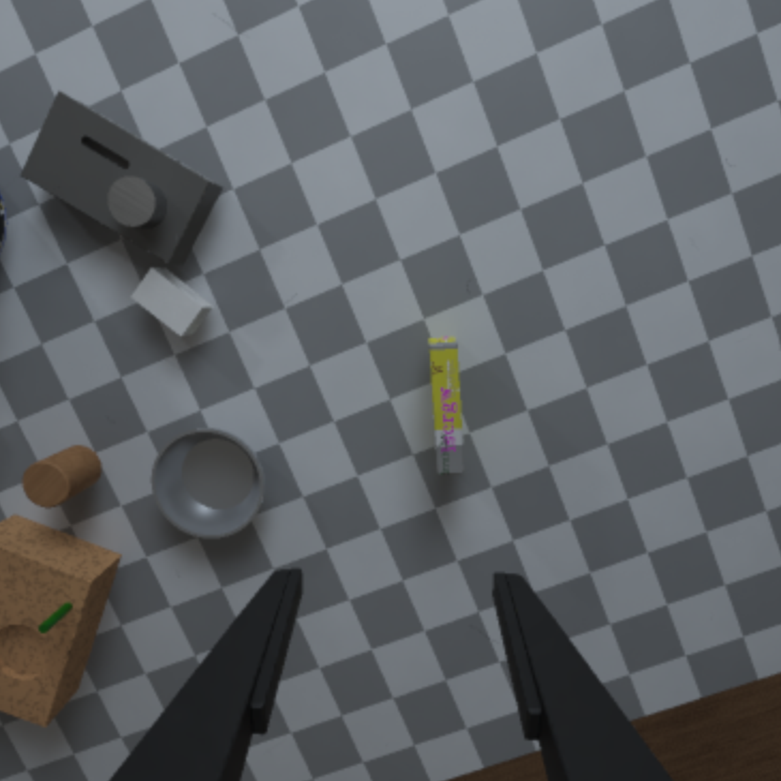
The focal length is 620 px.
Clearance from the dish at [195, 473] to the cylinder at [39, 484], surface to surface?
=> About 39 mm
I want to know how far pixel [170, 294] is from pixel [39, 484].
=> About 129 mm
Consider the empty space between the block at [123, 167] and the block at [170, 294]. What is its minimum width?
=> About 7 mm
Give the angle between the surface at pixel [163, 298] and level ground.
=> About 0 deg
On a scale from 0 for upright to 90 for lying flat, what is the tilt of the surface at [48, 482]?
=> About 90 deg
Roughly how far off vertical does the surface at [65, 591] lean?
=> About 89 deg
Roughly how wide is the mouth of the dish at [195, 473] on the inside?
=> About 62 mm
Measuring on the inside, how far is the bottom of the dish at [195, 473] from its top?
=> About 18 mm
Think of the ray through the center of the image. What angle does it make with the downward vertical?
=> About 10 deg
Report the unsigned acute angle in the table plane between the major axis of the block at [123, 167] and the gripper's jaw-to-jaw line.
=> About 30 deg
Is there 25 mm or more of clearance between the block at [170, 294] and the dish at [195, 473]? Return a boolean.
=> True
